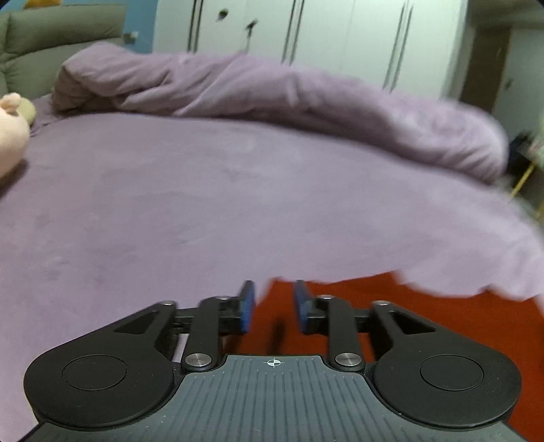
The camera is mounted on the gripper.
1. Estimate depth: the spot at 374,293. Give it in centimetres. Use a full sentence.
The estimated depth of the spot at 374,293 from the camera is 23.6 centimetres.
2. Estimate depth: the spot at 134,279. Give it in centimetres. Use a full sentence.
The estimated depth of the spot at 134,279 from the camera is 22.3 centimetres.
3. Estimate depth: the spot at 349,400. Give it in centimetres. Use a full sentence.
The estimated depth of the spot at 349,400 from the camera is 4.6 centimetres.
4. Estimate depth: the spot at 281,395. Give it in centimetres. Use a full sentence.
The estimated depth of the spot at 281,395 from the camera is 4.9 centimetres.
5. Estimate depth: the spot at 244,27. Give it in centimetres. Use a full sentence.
The estimated depth of the spot at 244,27 from the camera is 148.6 centimetres.
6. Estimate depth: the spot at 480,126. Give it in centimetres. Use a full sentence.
The estimated depth of the spot at 480,126 from the camera is 58.4 centimetres.
